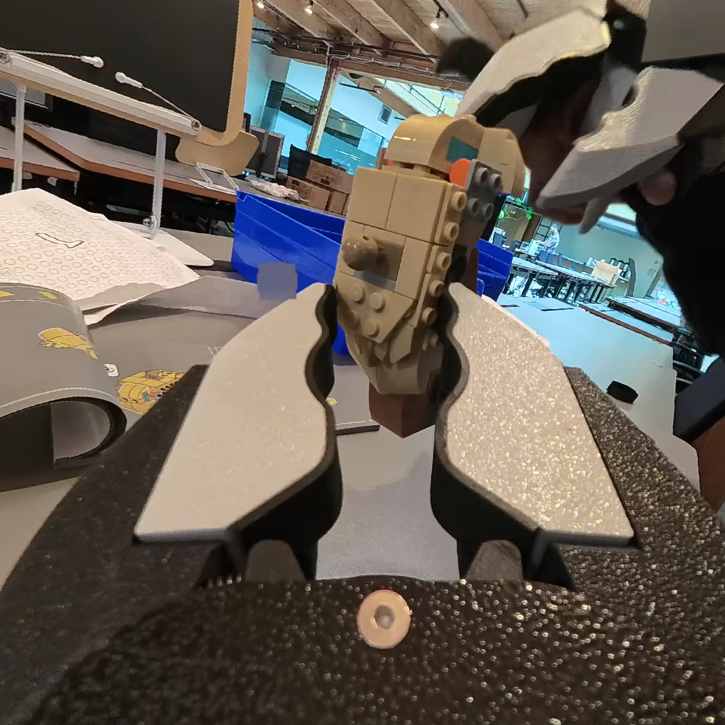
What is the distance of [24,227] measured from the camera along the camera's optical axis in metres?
0.368

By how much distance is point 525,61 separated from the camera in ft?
0.540

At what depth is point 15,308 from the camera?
0.246 m

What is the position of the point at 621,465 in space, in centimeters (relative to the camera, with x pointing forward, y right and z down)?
(7.1, 4.3, 1.7)

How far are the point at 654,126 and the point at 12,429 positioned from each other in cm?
31.1

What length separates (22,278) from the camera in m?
0.321

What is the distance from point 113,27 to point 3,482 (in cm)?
52.9

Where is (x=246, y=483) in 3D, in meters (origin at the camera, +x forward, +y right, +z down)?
(0.071, -0.018, 0.018)

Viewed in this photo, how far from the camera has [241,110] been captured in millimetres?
605

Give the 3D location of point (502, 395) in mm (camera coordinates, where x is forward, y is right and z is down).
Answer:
(84, 28, 6)

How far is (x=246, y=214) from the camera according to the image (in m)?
0.551

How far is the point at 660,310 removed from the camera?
4705mm

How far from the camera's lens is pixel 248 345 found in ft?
0.328

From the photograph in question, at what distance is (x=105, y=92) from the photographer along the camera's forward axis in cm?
48.2

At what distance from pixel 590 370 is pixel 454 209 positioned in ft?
3.606
